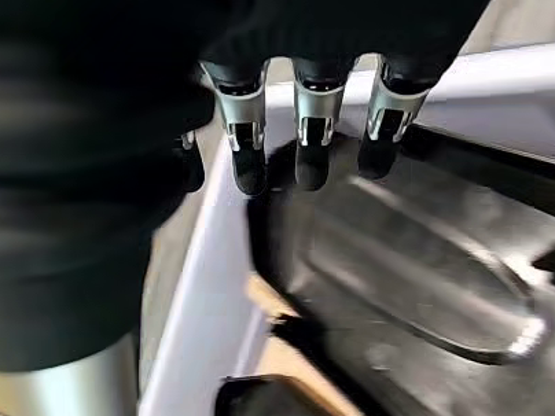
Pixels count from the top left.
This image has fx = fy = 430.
Question: depth from camera for pixel (19, 197)
Answer: 0.06 m

Question: Which of pixel (25, 286) and pixel (131, 361) is the camera farther from?
Answer: pixel (131, 361)

Question: Guess how far pixel (253, 58) is from the lens.
Answer: 0.08 m

Question: Give the depth of pixel (103, 341) relative to the camera.
Answer: 0.08 m

Question: So how far away from us is pixel (138, 363) in this picture?
Answer: 0.09 m

Question: Please report the distance between the lens and pixel (26, 386).
Answer: 0.08 m

